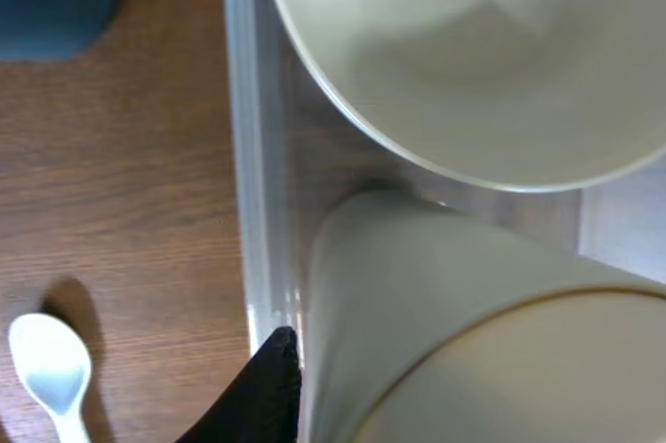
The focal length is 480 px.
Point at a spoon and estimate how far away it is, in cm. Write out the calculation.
Location: (48, 349)
Edge pixels: (31, 395), (89, 356)
Size in pixels = √((89 − 31)² + (395 − 356)²) = 70 px
True size ≈ 3.3 cm
Depth = focal length × true size ÷ size in pixels = 480 × 3.3 ÷ 70 = 22.6 cm
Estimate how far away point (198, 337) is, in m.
0.243
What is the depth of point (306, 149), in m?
0.234
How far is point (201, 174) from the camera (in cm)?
23.0
